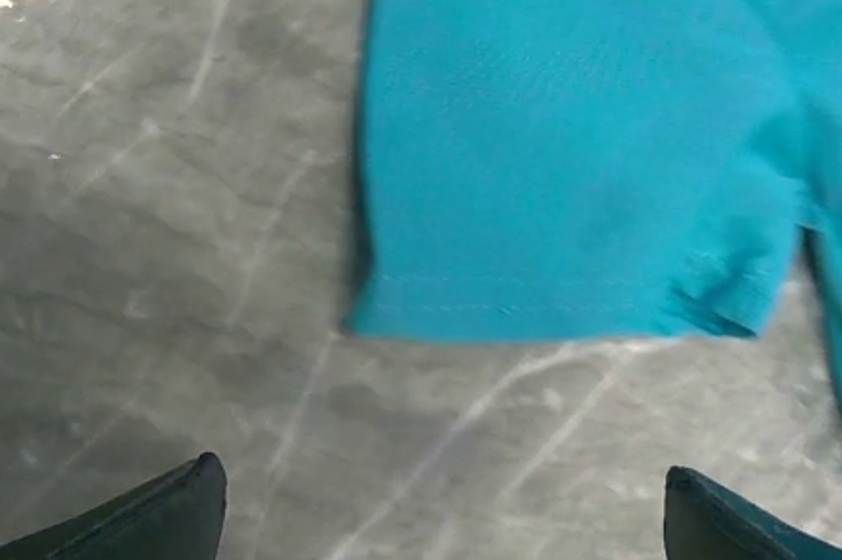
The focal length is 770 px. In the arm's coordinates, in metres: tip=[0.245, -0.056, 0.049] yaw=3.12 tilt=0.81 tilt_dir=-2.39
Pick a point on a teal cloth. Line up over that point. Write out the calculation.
Teal cloth: at (615, 108)
Going straight down, the gripper lands at: (343, 416)
Gap right in the image ≈ 0.069 m
Gap up in the image ≈ 0.068 m
Image right, in the arm's axes = (cos(yaw), sin(yaw)) = (cos(3.12), sin(3.12)) = (-1.000, 0.022)
Image up, in the arm's axes = (-sin(yaw), cos(yaw)) = (-0.022, -1.000)
Move = gap right · image right + gap up · image up = 0.069 · (-1.000, 0.022) + 0.068 · (-0.022, -1.000) = (-0.070, -0.066) m
Target = tip + move = (0.245, -0.056) + (-0.070, -0.066) = (0.175, -0.122) m
Length of the move = √((-0.070)² + (-0.066)²) = 0.096 m
Lined up already (within 0.02 m)? 0.096 ≥ 0.02, so no
